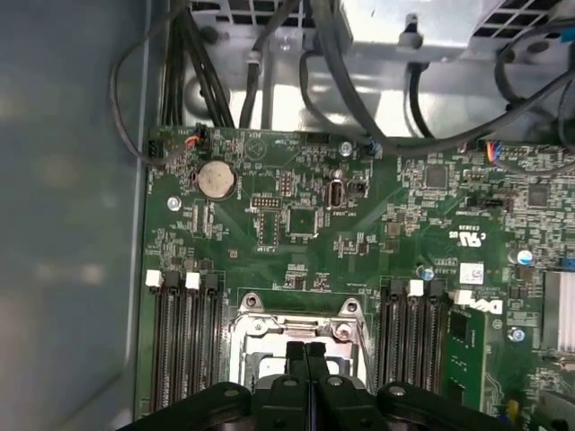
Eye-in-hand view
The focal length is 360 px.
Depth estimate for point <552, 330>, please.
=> That's 19.0 centimeters.
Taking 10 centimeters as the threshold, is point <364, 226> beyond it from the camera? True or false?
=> true
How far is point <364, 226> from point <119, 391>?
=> Best guess: 15.7 centimeters.
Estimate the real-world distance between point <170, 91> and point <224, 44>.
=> I'd say 4.4 centimeters.
